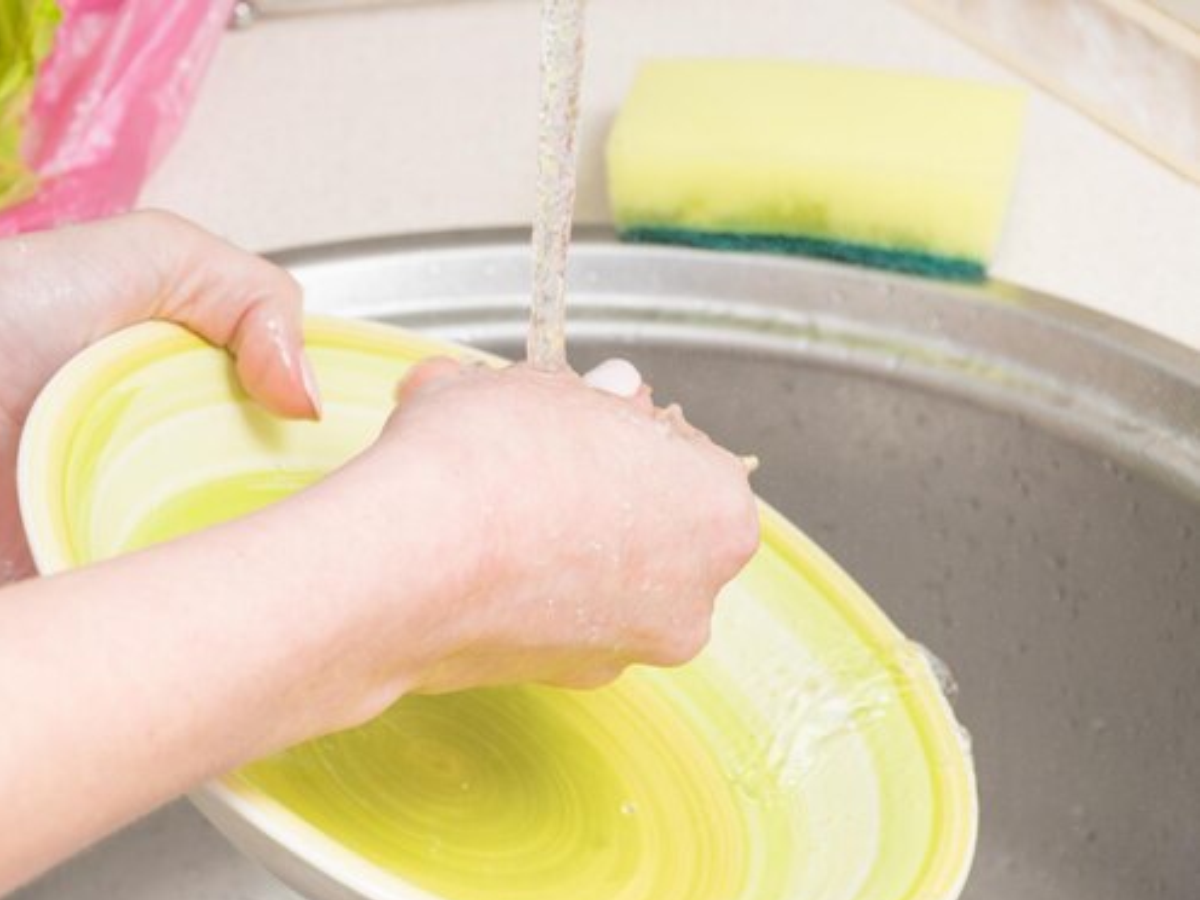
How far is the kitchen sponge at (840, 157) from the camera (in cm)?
93.0
